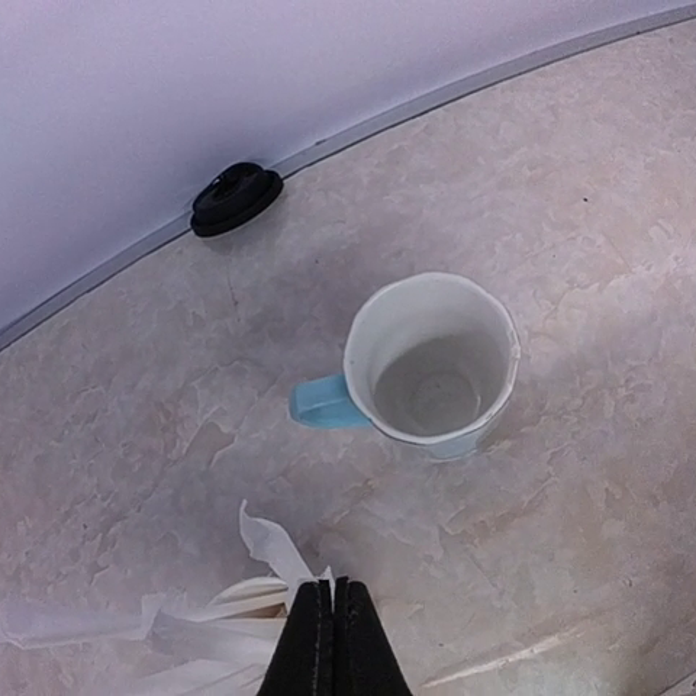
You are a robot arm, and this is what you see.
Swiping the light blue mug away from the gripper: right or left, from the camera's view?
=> right
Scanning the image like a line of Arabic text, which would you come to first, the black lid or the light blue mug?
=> the light blue mug
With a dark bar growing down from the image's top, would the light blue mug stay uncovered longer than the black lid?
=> yes
